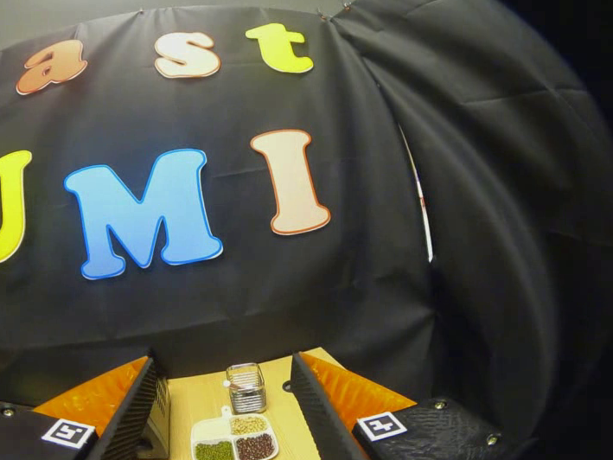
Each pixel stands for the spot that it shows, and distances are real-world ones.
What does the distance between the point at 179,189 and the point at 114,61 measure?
46.6 centimetres

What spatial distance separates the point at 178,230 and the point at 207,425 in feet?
1.595

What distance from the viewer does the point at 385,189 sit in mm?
728

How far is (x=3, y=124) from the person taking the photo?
0.327m

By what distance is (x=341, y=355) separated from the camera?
74.6 centimetres

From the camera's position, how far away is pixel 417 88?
2.082 ft

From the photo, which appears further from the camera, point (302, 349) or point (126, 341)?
point (302, 349)

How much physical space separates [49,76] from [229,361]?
103.4 cm

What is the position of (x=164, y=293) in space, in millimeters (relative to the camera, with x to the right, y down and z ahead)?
(-315, 166, 548)

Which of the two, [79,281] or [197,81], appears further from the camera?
[197,81]

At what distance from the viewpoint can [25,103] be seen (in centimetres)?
35.4

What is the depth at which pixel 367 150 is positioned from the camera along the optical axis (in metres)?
0.719

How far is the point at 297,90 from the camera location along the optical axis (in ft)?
2.200

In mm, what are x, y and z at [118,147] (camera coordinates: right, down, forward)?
(-403, -224, 487)

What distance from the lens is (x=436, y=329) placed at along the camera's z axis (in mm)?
782

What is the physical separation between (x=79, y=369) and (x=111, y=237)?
424mm

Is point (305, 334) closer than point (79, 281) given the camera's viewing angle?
No

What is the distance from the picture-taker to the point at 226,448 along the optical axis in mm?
332

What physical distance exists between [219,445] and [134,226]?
549mm

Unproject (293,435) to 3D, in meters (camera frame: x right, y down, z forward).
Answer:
(0.018, 0.431, 0.388)

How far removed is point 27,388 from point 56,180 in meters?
0.687
